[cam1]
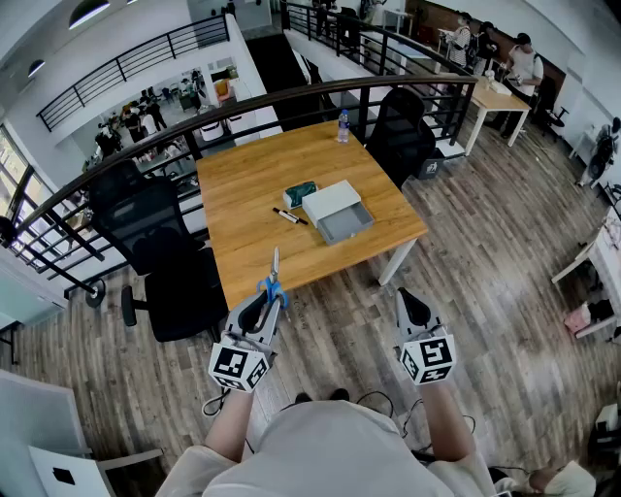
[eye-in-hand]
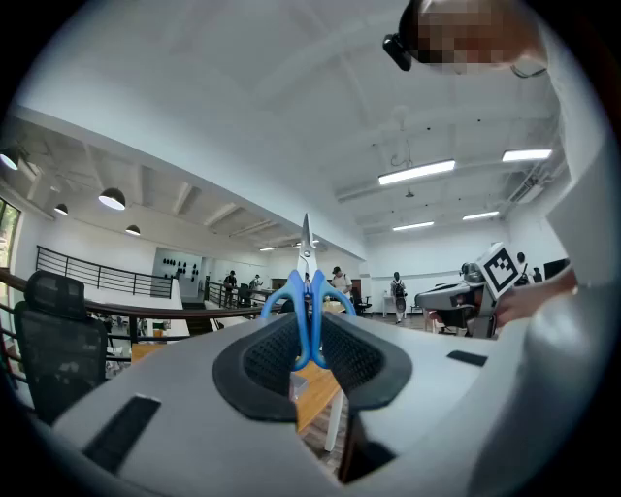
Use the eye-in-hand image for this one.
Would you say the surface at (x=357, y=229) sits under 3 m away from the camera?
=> no
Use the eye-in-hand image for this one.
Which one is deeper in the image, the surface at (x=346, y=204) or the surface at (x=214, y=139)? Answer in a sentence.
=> As for the surface at (x=214, y=139) and the surface at (x=346, y=204), the farther away is the surface at (x=346, y=204).
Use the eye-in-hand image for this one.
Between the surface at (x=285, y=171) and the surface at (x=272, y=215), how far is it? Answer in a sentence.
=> In the real scene, the surface at (x=272, y=215) and the surface at (x=285, y=171) are separated by 0.82 m, point to point.
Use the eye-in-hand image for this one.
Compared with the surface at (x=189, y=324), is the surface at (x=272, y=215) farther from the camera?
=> no
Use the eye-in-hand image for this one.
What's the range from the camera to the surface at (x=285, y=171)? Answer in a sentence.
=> From where the picture was taken, the surface at (x=285, y=171) is about 2.15 m away.
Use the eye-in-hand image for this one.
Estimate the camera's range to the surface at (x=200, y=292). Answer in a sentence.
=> In camera coordinates, the surface at (x=200, y=292) has a depth of 5.32 m.
